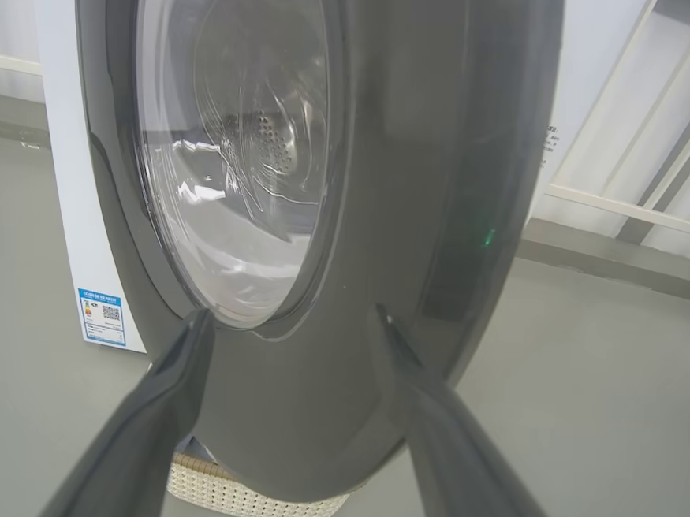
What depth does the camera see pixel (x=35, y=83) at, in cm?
Roughly 110.8cm from the viewpoint.
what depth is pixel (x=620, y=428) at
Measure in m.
That's 0.781m.
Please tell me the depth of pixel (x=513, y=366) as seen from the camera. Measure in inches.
The depth is 33.6in.
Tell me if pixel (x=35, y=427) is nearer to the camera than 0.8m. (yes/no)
yes
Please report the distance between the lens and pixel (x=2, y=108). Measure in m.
Looks like 1.080m.
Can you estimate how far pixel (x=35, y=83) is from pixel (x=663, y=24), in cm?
~185.6cm
